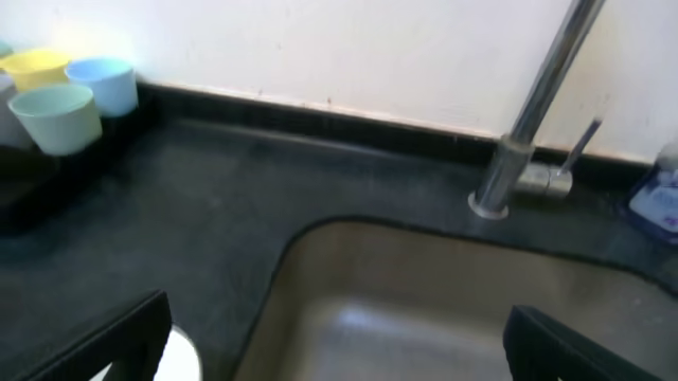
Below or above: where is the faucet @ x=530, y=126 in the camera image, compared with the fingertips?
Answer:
above
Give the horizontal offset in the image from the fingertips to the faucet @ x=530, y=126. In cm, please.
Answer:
right 18.9 cm
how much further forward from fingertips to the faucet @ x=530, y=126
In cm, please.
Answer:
27.3 cm
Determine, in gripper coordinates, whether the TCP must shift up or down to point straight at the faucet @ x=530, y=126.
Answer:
down
